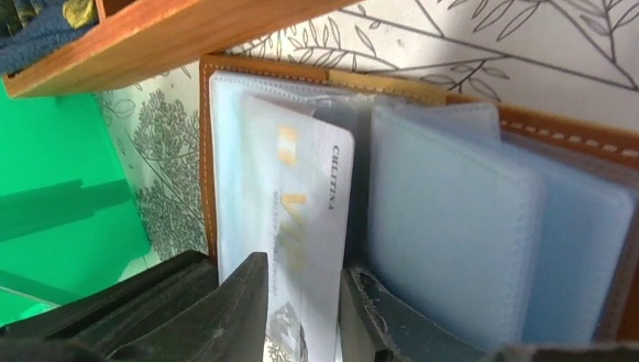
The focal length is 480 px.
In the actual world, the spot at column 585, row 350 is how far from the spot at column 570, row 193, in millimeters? approx. 51 millimeters
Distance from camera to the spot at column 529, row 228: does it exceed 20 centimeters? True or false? false
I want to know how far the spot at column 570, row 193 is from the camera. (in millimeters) approx. 78 millimeters
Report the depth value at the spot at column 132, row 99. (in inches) approx. 8.5 inches
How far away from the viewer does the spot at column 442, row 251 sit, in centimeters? approx. 10.0 centimeters
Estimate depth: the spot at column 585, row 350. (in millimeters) approx. 34 millimeters
